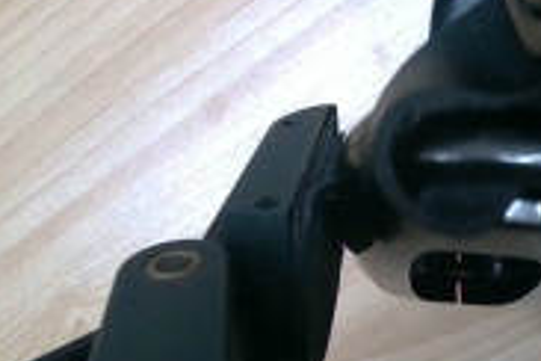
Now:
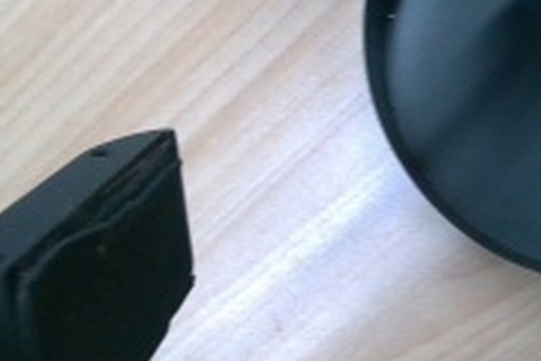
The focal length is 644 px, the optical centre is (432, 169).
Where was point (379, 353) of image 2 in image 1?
[399, 338]
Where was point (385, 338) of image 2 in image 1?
[407, 325]
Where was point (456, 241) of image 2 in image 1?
hidden
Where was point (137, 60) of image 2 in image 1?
out of view
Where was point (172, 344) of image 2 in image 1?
hidden
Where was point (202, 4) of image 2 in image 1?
out of view
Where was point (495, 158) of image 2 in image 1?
out of view
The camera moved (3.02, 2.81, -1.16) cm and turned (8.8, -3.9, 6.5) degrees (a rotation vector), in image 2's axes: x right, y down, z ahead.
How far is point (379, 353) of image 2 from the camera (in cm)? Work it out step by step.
In image 1: (399, 338)
Lens distortion: small
Corrected for the turn = (399, 338) rotated by (-8.8, 3.9, -6.5) degrees = (468, 449)
Parallax in y = 449 - 353 = 96 px
Pixels from centre = 449 - 169 = 280 px
Depth = (focal length × move down - pixels from centre × move ahead) / parallax = (644 × 2.81 - 280 × (-1.16)) / 96 = (1809.64 - (-324.8)) / 96 = 2134.44 / 96 = 22.2 cm
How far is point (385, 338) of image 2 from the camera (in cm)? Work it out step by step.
In image 1: (407, 325)
Lens distortion: small
Corrected for the turn = (407, 325) rotated by (-8.8, 3.9, -6.5) degrees = (475, 434)
Parallax in y = 434 - 338 = 96 px
Pixels from centre = 434 - 169 = 265 px
Depth = (focal length × move down - pixels from centre × move ahead) / parallax = (644 × 2.81 - 265 × (-1.16)) / 96 = (1809.64 - (-307.4)) / 96 = 2117.04 / 96 = 22.1 cm
